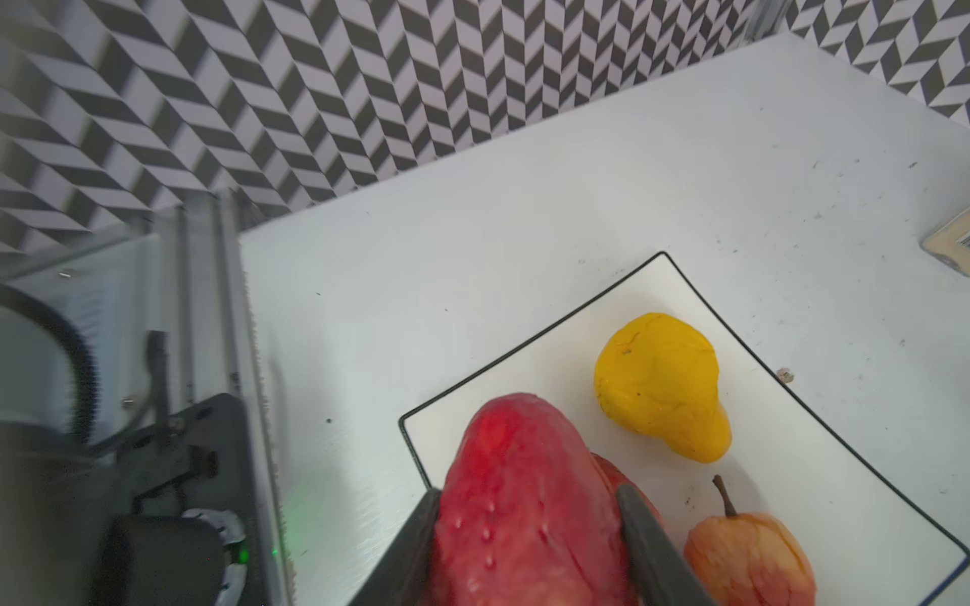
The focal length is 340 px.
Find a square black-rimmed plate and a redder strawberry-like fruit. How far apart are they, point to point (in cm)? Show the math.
Square black-rimmed plate: at (884, 556), depth ≈ 18.2 cm
Redder strawberry-like fruit: at (527, 528), depth ≈ 6.7 cm
Offset in the image plane ≈ 21.5 cm
Depth offset = 18.2 - 6.7 = 11.5 cm
Distance = √(offset in the image plane² + depth offset²) = √(21.5² + 11.5²) = 24.4 cm
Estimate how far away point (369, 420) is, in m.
0.223
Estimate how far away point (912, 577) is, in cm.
17.8
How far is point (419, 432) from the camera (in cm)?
21.8
